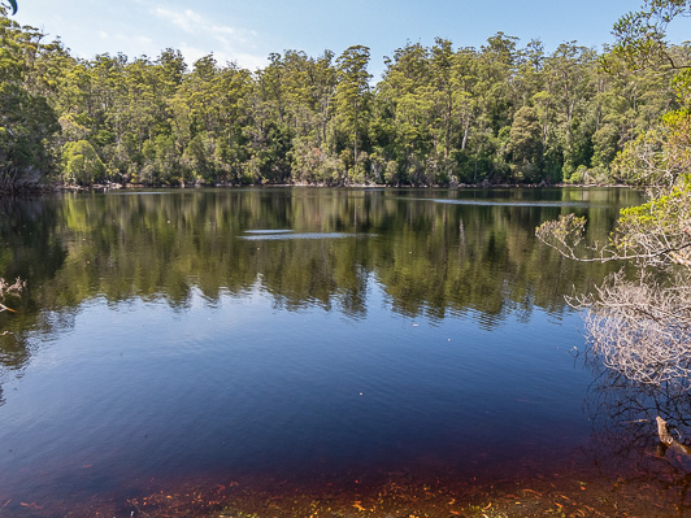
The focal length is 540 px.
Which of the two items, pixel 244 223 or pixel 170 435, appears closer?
pixel 170 435

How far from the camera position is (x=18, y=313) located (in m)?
18.4

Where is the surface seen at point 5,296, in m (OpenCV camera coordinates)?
(-12.73, 1.41, 20.08)

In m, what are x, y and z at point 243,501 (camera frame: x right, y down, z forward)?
(-1.54, 3.67, 8.15)

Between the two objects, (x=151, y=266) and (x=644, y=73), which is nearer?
(x=644, y=73)

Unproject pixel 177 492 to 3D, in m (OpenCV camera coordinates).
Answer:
(-2.62, 3.63, 8.37)

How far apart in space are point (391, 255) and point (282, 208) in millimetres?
26995

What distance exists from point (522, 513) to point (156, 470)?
586cm

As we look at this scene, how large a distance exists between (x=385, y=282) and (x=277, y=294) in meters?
4.92

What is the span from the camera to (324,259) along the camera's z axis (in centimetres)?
2905

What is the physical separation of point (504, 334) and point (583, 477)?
793cm

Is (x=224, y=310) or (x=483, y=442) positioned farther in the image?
(x=224, y=310)

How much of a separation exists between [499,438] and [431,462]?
1.71 m

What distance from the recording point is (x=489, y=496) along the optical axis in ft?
27.2

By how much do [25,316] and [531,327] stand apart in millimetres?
16830

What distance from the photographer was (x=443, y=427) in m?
10.7

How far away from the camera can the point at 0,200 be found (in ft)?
197

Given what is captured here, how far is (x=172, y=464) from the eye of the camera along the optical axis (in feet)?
30.3

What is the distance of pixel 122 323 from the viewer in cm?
1780

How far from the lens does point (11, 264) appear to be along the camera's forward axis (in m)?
25.7

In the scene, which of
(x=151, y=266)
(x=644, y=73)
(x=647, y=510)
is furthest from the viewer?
(x=151, y=266)

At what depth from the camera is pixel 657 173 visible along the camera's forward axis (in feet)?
32.6

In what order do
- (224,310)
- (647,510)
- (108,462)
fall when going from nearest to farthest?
(647,510) < (108,462) < (224,310)
